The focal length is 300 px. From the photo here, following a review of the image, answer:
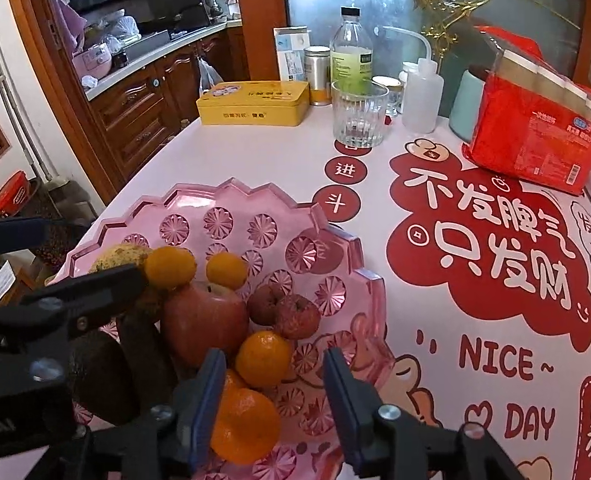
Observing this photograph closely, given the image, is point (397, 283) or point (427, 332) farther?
point (397, 283)

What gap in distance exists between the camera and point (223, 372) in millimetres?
106

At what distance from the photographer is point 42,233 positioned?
0.411 feet

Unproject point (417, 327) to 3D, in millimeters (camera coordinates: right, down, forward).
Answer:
(108, 73, 235)

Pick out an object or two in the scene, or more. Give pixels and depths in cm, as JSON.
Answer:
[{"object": "red apple", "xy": [205, 323], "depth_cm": 18.2}, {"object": "pink scalloped fruit tray", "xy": [225, 207], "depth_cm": 26.1}]

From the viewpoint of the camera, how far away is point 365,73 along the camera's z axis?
43.7 cm

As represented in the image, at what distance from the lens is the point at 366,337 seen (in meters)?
0.167

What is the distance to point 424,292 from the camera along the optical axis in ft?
0.847

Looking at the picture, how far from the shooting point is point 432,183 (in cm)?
36.5

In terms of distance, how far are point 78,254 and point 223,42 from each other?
2.020 meters

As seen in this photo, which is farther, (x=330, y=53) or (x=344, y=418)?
(x=330, y=53)

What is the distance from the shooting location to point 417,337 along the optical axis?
229 millimetres

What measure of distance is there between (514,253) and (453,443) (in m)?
0.315

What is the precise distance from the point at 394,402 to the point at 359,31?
51.7cm

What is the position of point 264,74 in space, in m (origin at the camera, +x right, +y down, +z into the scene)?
(-0.060, -0.359, 0.560)

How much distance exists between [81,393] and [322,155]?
15.37 inches

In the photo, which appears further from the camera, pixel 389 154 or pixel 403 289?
pixel 389 154

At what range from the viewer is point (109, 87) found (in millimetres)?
939
